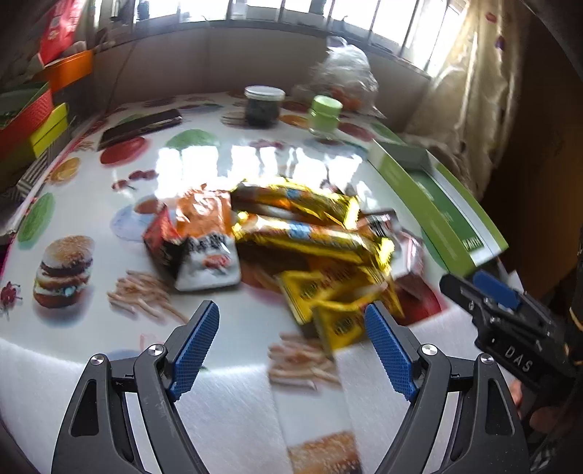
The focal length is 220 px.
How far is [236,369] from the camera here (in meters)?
0.128

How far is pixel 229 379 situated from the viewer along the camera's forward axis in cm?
12.3

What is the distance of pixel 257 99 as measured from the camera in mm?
319

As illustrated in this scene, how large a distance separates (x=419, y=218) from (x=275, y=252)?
19.6cm

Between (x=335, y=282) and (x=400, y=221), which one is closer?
(x=335, y=282)

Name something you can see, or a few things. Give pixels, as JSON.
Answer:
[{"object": "green open box", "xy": [437, 208]}]

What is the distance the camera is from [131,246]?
6.57 inches

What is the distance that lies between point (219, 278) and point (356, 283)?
10.6 centimetres

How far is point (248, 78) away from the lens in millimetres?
484

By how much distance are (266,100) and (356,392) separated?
407mm

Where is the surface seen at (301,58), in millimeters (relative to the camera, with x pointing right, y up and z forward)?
(31, 522, 468)

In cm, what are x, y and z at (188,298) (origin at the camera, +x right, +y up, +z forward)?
(-7.6, -4.0, 15.3)

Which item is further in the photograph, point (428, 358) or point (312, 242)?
point (312, 242)

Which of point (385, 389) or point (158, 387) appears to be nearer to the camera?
point (158, 387)

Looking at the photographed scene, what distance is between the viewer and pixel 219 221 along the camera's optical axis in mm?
190

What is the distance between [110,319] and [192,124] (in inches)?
13.14

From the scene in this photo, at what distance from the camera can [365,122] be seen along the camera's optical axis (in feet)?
1.564

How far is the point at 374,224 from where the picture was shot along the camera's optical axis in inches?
8.63
